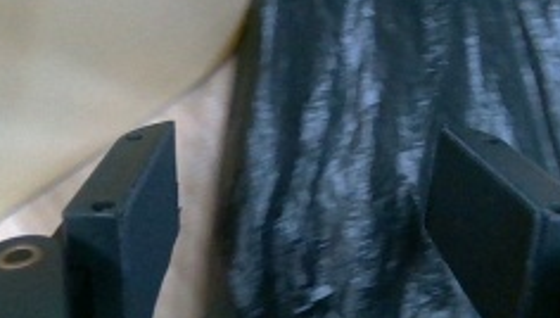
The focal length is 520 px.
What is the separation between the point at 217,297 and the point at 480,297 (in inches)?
2.05

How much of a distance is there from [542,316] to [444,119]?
0.202ft

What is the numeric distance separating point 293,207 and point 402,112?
0.036 metres

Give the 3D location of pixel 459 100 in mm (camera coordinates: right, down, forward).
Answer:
(44, -14, 129)

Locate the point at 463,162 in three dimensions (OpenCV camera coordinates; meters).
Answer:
(0.030, 0.001, 0.086)

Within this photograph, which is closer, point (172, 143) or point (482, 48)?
point (172, 143)

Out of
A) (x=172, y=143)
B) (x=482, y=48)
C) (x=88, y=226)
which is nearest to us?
(x=88, y=226)

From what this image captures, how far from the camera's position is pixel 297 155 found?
114 mm

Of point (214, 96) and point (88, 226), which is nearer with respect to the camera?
point (88, 226)

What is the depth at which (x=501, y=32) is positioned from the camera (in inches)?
5.59

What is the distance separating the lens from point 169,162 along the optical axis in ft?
0.303

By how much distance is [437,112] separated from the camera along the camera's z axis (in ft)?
0.414

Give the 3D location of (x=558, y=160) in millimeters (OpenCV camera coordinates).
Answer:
(68, 0, 130)

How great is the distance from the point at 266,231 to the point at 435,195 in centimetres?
3.5

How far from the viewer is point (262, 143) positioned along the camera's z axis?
0.113 meters

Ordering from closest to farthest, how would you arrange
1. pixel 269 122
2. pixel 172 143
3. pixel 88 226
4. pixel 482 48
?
pixel 88 226
pixel 172 143
pixel 269 122
pixel 482 48

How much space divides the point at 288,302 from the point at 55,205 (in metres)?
0.055

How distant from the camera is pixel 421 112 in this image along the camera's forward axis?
125 mm

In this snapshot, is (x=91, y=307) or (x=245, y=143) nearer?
(x=91, y=307)

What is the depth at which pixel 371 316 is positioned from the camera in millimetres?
109

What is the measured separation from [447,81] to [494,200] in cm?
5.8

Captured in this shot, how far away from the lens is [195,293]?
112 millimetres

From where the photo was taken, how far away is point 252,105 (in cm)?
11.6
